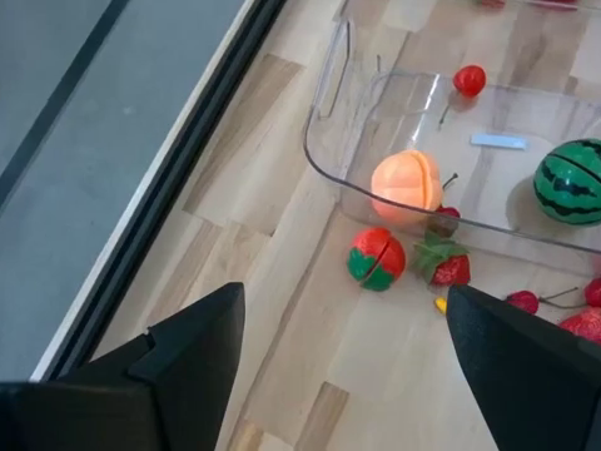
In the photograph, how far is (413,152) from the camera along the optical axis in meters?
0.30

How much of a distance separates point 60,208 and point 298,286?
1.35 metres

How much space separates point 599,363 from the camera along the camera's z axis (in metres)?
0.06

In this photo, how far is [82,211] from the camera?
1382mm

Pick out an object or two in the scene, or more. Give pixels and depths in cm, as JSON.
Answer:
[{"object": "watermelon", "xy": [584, 179], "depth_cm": 26.3}]

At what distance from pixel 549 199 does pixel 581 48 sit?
167 millimetres

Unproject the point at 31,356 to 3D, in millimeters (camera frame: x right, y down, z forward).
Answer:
(-842, 411, 1274)

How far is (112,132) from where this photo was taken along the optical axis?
1444 millimetres

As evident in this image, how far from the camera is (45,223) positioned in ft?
4.58

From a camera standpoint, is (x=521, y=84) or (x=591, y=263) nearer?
(x=591, y=263)

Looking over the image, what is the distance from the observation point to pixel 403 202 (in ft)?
0.96

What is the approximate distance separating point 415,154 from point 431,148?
5.4 cm

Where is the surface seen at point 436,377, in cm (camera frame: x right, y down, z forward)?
(10.1, 11.3, 29.7)

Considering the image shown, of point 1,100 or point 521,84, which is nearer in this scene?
point 521,84

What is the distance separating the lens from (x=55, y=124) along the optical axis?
1.50 m

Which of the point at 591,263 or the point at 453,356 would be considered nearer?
the point at 591,263

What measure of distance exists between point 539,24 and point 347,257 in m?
0.27

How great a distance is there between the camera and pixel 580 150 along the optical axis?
271mm
